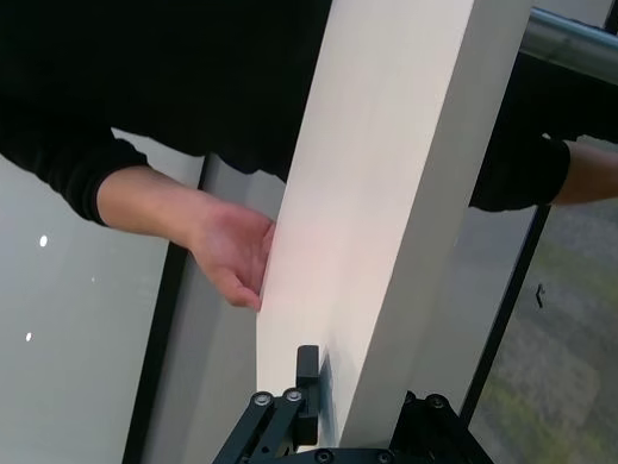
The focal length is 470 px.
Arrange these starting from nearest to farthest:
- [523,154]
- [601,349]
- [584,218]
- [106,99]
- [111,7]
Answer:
[111,7] → [106,99] → [523,154] → [601,349] → [584,218]

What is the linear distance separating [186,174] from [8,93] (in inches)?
25.41

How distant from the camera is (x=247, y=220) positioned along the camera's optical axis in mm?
550

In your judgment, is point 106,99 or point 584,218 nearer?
point 106,99

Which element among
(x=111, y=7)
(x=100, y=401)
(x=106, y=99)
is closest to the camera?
(x=111, y=7)

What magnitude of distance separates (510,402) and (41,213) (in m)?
1.409

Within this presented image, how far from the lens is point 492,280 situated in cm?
144.0

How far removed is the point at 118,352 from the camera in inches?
53.24

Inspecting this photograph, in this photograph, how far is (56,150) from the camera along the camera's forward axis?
64.8cm

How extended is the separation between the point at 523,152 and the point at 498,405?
0.914 metres

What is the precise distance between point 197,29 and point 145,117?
0.506 ft

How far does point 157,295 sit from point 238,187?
1.271 ft

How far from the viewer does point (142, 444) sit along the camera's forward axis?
142.2cm

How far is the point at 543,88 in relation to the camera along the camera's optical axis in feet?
2.255

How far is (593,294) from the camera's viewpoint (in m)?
1.127

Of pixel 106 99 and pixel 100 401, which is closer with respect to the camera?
pixel 106 99

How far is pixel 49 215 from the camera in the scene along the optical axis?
1254 mm

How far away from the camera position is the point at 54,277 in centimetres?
128.7

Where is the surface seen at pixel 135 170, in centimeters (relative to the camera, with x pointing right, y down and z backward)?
(-23.4, -8.2, -63.2)

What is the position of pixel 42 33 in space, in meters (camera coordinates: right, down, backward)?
(-0.322, -0.239, -0.568)

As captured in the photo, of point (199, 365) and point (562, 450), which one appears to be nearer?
point (562, 450)

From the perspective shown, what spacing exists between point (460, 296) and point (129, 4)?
1.214 m

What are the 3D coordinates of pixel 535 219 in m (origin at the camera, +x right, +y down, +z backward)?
(0.680, -0.037, -1.388)
